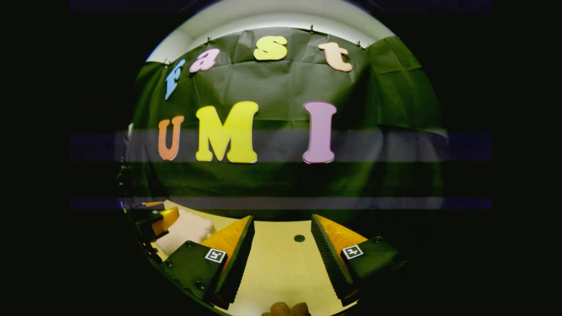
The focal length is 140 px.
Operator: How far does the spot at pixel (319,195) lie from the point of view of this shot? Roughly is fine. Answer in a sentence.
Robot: The spot at pixel (319,195) lies at roughly 77 centimeters from the camera.
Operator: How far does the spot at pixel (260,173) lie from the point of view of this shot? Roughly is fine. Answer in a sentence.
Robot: The spot at pixel (260,173) lies at roughly 72 centimeters from the camera.
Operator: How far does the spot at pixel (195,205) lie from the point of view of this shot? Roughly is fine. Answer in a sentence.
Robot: The spot at pixel (195,205) lies at roughly 82 centimeters from the camera.
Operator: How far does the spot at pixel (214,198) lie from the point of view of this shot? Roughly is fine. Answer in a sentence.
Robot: The spot at pixel (214,198) lies at roughly 79 centimeters from the camera.
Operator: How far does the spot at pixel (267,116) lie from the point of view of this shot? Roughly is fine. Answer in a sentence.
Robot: The spot at pixel (267,116) lies at roughly 64 centimeters from the camera.
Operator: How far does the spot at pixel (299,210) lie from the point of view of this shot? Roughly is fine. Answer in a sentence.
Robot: The spot at pixel (299,210) lies at roughly 79 centimeters from the camera.
